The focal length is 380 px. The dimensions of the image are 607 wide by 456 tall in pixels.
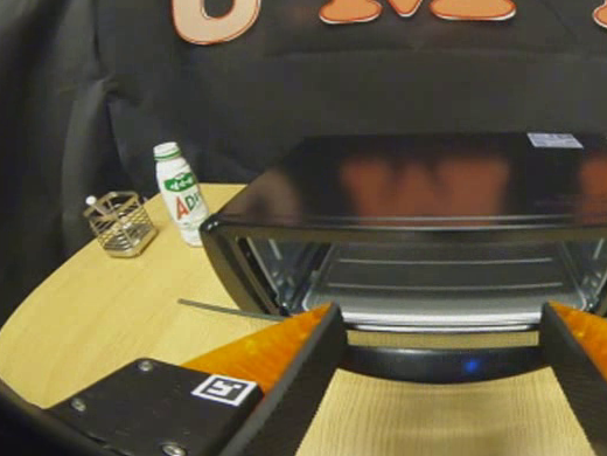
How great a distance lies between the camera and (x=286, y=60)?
0.740 metres

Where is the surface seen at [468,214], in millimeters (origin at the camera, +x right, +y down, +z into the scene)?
(103, -9, 223)

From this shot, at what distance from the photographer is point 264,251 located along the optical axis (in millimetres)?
314

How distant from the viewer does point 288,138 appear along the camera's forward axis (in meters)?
0.860

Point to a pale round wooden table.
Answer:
(82, 318)

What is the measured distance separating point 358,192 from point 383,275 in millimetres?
120

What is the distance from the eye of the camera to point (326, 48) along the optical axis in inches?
27.10

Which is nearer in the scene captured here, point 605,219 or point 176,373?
point 176,373

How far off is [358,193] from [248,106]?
664 mm

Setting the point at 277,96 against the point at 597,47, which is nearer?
the point at 597,47

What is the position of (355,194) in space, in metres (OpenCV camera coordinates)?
(0.038, -0.028, 0.278)

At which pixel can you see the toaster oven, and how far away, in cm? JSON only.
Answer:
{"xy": [455, 235], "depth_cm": 21.5}

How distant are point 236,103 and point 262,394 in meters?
0.867

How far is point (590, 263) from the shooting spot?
238mm

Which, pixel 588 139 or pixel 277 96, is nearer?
pixel 588 139

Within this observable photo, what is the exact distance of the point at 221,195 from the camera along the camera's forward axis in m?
0.816

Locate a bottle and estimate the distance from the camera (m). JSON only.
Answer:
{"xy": [180, 194], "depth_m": 0.559}

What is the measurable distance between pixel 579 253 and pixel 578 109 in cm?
49.7

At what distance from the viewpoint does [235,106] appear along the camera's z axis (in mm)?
866

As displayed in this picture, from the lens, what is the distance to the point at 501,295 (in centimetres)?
29.5
